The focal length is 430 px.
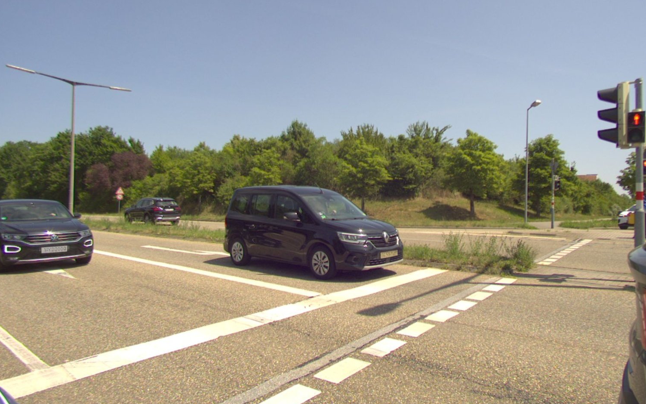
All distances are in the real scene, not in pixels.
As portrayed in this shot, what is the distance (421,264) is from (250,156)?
39000mm

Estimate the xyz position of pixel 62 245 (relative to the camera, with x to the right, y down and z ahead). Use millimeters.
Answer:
(-5808, 945, 10010)

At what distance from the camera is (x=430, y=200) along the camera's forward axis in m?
38.8

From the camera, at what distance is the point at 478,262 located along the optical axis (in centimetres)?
872

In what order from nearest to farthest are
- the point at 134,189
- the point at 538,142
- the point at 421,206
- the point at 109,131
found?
the point at 421,206
the point at 538,142
the point at 134,189
the point at 109,131

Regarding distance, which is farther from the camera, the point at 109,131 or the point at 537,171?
the point at 109,131

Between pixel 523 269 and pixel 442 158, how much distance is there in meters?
34.9

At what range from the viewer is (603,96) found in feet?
25.4

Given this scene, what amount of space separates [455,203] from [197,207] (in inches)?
1069

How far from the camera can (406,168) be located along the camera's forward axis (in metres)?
38.5

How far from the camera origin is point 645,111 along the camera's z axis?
6.99 metres

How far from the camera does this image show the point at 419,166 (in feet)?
128

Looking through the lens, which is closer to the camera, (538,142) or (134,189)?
(538,142)

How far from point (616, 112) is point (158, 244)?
14101mm

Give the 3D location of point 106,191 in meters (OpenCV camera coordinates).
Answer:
(-30.24, -1.44, 62.12)

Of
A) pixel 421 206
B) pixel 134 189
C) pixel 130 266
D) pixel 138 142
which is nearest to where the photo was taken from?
pixel 130 266

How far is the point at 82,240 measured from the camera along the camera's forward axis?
410 inches

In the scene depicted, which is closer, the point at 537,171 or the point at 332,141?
the point at 537,171

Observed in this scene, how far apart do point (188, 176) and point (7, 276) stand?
36.2 m

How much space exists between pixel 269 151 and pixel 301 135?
5131 mm

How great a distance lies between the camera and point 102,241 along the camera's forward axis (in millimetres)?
17087

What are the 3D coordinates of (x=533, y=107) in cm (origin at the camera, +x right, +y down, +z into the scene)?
(1261, -552, 2488)

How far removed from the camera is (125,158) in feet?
195
